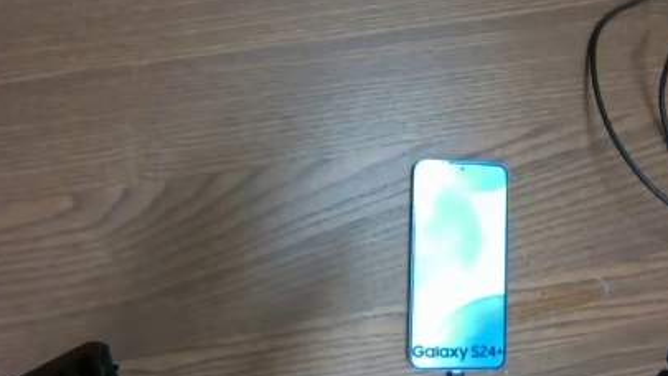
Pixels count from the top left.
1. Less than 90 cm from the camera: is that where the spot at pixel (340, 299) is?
Yes
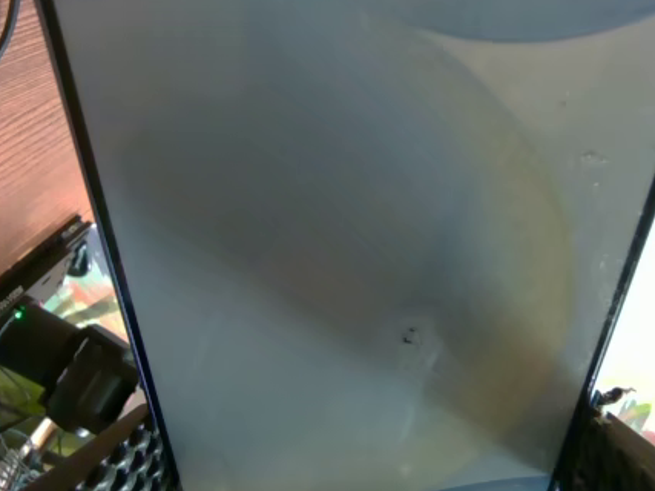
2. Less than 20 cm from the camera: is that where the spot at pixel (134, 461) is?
Yes
